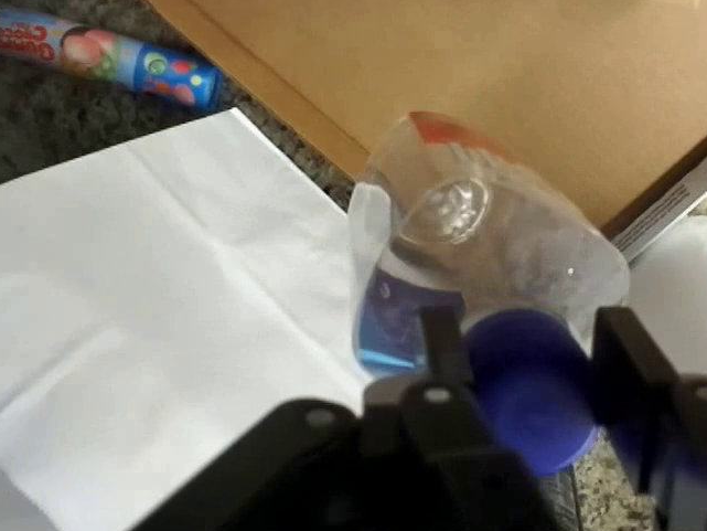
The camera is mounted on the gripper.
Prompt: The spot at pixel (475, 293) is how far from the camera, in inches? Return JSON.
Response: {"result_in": 7.6}

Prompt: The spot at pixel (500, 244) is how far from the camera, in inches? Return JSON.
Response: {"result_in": 7.7}

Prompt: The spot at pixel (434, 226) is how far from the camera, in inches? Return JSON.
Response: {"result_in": 7.8}

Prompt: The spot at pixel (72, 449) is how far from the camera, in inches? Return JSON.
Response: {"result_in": 11.1}

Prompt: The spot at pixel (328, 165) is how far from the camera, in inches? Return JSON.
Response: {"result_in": 23.8}

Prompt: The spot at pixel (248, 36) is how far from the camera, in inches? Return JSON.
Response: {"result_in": 22.3}

